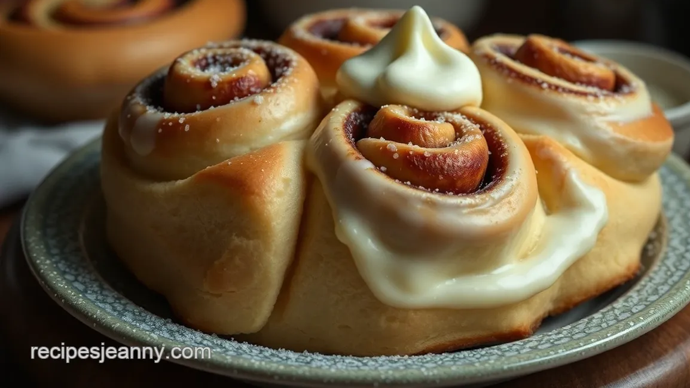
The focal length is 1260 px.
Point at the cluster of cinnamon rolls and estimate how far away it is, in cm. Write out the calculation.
Position in the image: (382, 182)
Edge pixels: (106, 191), (655, 174)
Span in the image = √((655 - 106)² + (191 - 174)²) = 549 px
True span ≈ 18.9 cm
Distance from the camera = focal length × true span / span in the image = 1260 × 18.9 / 549 = 43.4 cm
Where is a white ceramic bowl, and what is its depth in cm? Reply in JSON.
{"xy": [665, 83], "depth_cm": 65.6}
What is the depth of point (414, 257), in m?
0.407
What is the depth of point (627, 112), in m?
0.463
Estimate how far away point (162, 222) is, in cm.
43.8
